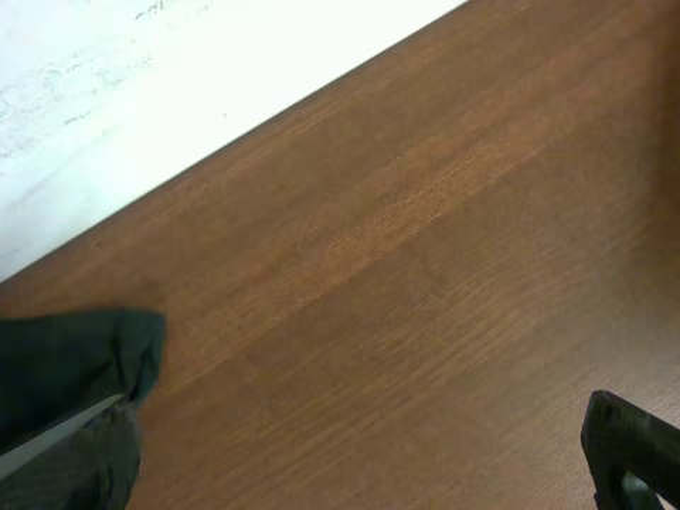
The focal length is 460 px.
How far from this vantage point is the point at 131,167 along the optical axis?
34.6 centimetres

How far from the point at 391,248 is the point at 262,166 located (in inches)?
4.92

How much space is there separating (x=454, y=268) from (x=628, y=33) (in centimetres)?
26.1

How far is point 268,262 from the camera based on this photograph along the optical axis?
361 millimetres

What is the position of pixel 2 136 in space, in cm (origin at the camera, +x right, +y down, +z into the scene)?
(-18.6, -6.5, 26.2)

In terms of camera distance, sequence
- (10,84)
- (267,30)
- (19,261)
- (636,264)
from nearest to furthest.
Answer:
1. (10,84)
2. (267,30)
3. (636,264)
4. (19,261)

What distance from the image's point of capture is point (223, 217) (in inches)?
14.63

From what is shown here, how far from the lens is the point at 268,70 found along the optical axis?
0.34 m

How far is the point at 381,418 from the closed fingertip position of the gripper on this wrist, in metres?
0.25

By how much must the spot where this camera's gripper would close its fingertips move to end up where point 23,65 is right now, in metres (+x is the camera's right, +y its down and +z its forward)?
(-0.160, -0.127, 0.139)

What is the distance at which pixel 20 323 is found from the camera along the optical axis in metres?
0.36

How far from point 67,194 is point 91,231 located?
0.05m

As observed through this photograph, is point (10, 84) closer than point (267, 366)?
Yes

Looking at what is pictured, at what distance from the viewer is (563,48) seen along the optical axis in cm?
38.3

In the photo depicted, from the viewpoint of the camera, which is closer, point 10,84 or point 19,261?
point 10,84

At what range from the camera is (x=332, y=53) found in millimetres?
361

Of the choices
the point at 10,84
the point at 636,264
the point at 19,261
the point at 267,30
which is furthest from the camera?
the point at 19,261

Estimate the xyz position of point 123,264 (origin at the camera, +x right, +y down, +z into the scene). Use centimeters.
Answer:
(-16.9, 0.7, 36.9)

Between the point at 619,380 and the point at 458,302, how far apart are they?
5.03 inches

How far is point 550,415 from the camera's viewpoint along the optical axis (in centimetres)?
31.9

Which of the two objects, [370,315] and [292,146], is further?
[292,146]

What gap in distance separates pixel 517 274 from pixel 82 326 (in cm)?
32.6

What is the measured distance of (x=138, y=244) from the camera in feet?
1.22

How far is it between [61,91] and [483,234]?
290mm

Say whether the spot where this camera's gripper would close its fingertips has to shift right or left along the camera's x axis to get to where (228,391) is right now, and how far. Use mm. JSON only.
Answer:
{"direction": "left", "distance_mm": 85}

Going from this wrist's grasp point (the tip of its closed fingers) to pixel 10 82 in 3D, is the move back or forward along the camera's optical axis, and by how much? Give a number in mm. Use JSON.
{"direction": "forward", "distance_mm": 144}

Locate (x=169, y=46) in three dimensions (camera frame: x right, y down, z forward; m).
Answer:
(-0.099, -0.122, 0.272)
